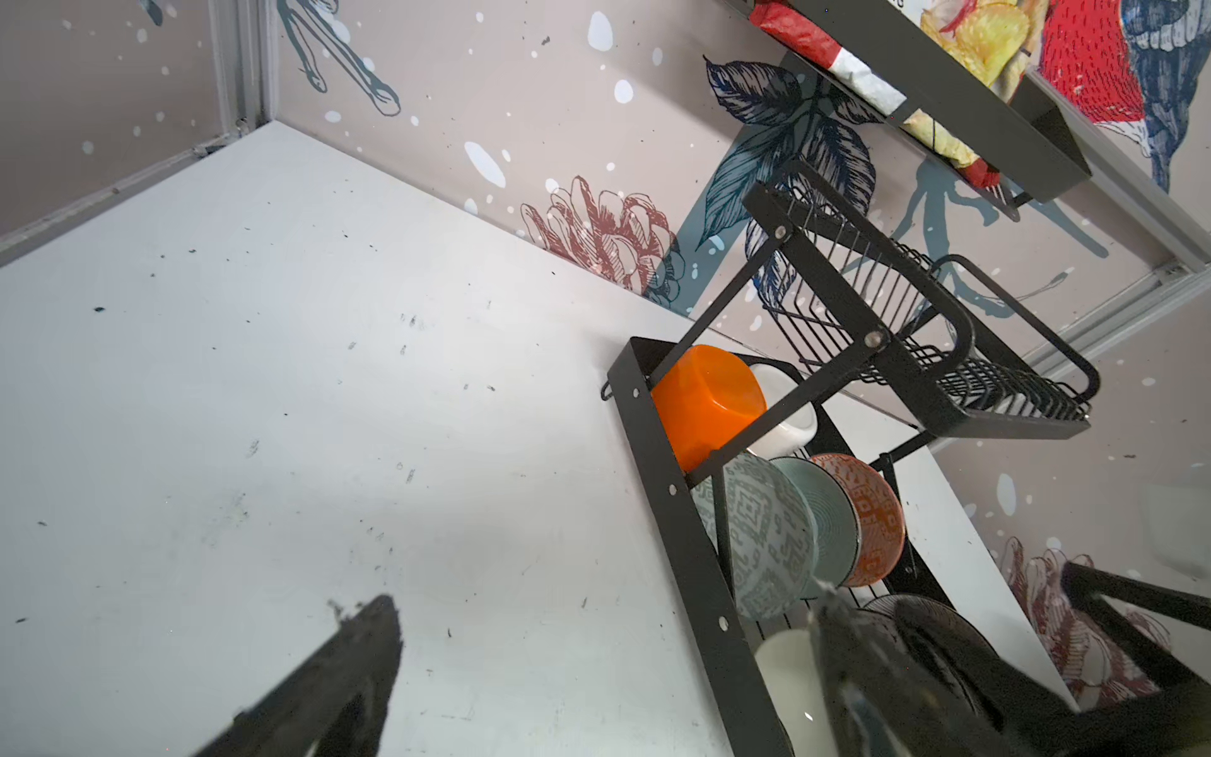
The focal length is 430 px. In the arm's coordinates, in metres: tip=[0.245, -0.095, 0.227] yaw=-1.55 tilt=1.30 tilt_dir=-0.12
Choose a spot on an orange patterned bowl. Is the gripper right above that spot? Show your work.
Orange patterned bowl: at (880, 513)
Going straight down, the gripper lands at: (411, 749)
Gap right in the picture ≈ 0.326 m
Gap up in the picture ≈ 0.150 m
Picture right, in the arm's axes = (cos(yaw), sin(yaw)) = (cos(-1.55), sin(-1.55)) = (0.021, -1.000)
Picture up, in the arm's axes = (-sin(yaw), cos(yaw)) = (1.000, 0.021)
Move = gap right × picture right + gap up × picture up = 0.326 × (0.021, -1.000) + 0.150 × (1.000, 0.021) = (0.157, -0.323) m
New position = tip + move = (0.245, -0.095) + (0.157, -0.323) = (0.402, -0.418) m
Length of the move = √(0.157² + (-0.323)²) = 0.359 m
Lined up (within 0.02 m)? 0.359 ≥ 0.02, so no
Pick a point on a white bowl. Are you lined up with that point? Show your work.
White bowl: at (792, 437)
Going straight down, the gripper lands at: (411, 749)
Gap right in the picture ≈ 0.310 m
Gap up in the picture ≈ 0.252 m
Picture right, in the arm's axes = (cos(yaw), sin(yaw)) = (cos(-1.55), sin(-1.55)) = (0.021, -1.000)
Picture up, in the arm's axes = (-sin(yaw), cos(yaw)) = (1.000, 0.021)
Move = gap right × picture right + gap up × picture up = 0.310 × (0.021, -1.000) + 0.252 × (1.000, 0.021) = (0.259, -0.305) m
New position = tip + move = (0.245, -0.095) + (0.259, -0.305) = (0.504, -0.400) m
Length of the move = √(0.259² + (-0.305)²) = 0.400 m
Lined up (within 0.02 m)? 0.400 ≥ 0.02, so no
